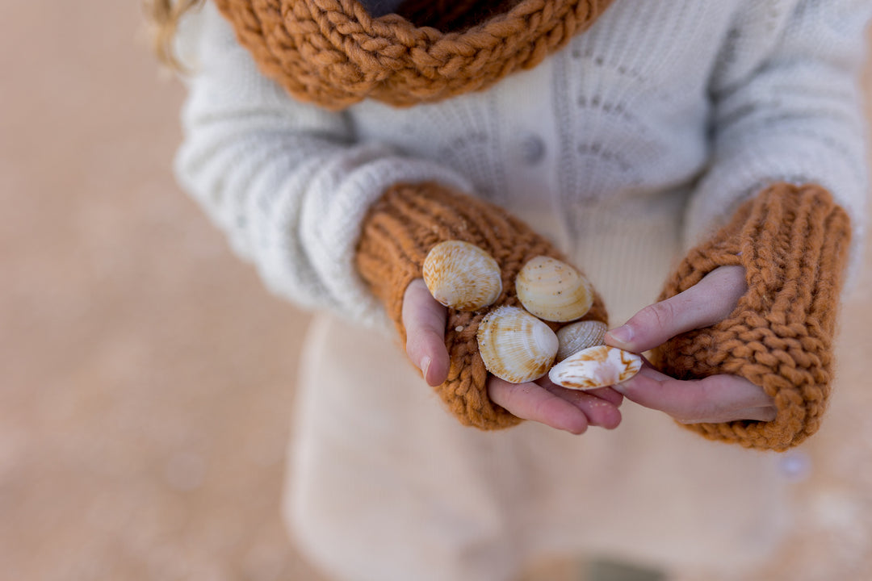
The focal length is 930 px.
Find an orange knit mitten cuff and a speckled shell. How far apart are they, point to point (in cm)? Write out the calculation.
Orange knit mitten cuff: pixel (770, 311), depth ≈ 40.0 cm
Speckled shell: pixel (596, 368), depth ≈ 39.0 cm
Difference in the image plane ≈ 8.0 cm
Depth difference = 40.0 − 39.0 = 1.0 cm
Total distance = √(difference in the image plane² + depth difference²) = √(8.0² + 1.0²) = 8.1 cm
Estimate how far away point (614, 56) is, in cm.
49.1
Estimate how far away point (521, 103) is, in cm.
51.4
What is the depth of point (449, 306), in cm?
42.7
